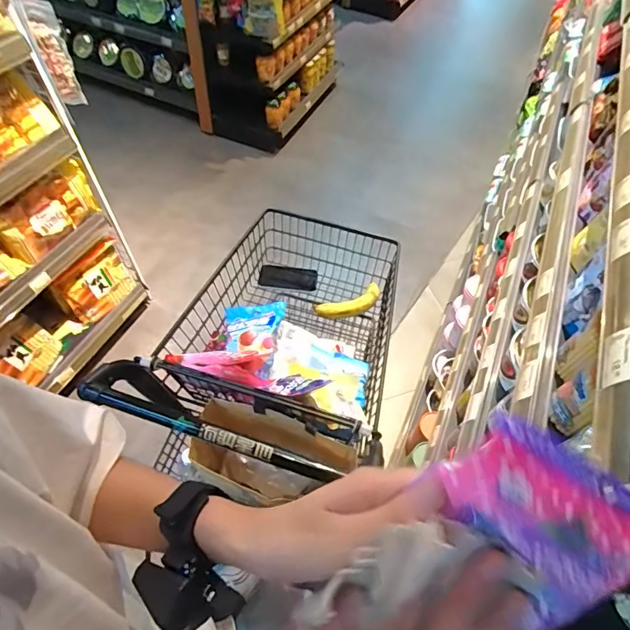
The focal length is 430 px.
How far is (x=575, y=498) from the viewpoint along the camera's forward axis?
231 mm

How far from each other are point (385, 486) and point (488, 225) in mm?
1965

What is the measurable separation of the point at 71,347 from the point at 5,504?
1.647 m

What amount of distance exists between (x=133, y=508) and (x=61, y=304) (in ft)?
4.842

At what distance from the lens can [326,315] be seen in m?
1.108

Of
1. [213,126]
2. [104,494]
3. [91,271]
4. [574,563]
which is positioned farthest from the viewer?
[213,126]

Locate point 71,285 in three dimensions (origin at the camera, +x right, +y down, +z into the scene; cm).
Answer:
(-88.3, -10.6, 156.8)

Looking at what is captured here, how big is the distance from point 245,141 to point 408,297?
4.479ft

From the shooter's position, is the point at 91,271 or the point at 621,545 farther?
the point at 91,271

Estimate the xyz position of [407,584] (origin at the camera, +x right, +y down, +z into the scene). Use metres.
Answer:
(0.048, 0.139, 0.224)

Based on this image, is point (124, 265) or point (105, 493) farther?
point (124, 265)

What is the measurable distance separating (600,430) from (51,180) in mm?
1516

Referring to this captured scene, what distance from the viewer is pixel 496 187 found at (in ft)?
7.064

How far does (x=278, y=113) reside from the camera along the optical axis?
95.35 inches

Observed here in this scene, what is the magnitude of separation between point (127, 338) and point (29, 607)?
6.279ft

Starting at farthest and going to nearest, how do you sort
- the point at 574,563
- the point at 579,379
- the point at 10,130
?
1. the point at 10,130
2. the point at 579,379
3. the point at 574,563

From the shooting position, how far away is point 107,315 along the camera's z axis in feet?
5.682

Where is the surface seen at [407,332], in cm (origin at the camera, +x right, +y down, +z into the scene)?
(42.1, 7.9, 197.7)

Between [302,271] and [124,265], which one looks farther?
[124,265]

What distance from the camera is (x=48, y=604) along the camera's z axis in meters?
0.254

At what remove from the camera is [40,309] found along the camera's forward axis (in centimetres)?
152.7

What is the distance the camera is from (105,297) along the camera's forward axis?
1.698m

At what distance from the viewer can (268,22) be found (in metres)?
2.032
